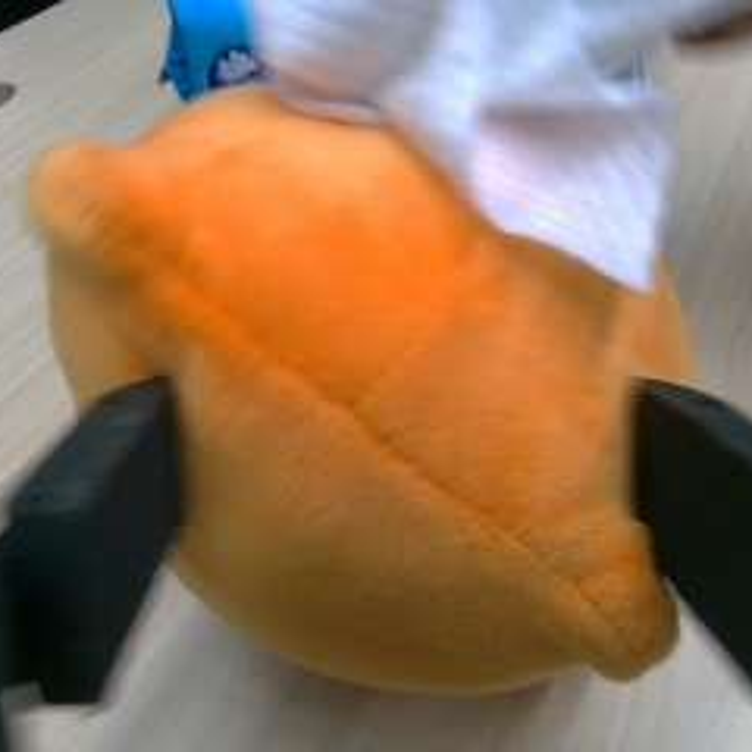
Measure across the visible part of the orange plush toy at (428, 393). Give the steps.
Physical span: about 7.8 cm
Opposite edges: (67, 377), (630, 403)
Span in the image = sqrt((630 - 67)^2 + (403 - 377)^2) = 564 px
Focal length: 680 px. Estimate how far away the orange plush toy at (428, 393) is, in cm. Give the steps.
Depth = focal length * physical span / span in the image = 680 * 7.8 / 564 = 9.4 cm
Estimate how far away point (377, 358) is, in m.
0.093
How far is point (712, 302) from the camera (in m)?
0.221
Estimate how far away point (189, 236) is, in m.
0.081
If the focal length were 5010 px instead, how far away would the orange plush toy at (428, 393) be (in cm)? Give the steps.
Depth = focal length * physical span / span in the image = 5010 * 7.8 / 564 = 69.3 cm
